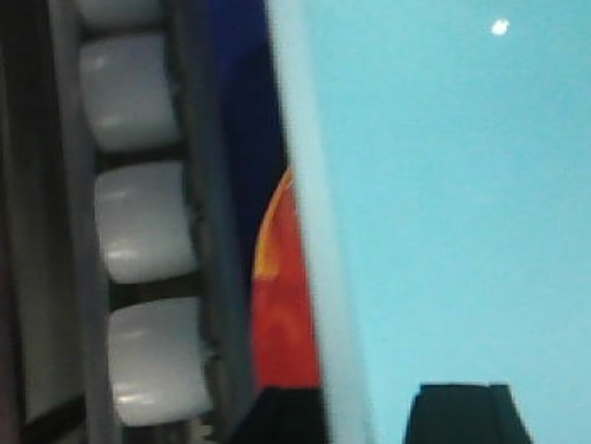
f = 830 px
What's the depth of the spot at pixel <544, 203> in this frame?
Depth: 0.200 m.

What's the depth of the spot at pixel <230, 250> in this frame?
Depth: 0.238 m.

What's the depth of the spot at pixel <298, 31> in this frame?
Depth: 0.113 m.

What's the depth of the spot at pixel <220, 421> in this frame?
Depth: 0.231 m.

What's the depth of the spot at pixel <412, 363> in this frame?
Depth: 0.196 m.

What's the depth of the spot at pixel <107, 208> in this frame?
Depth: 0.245 m.

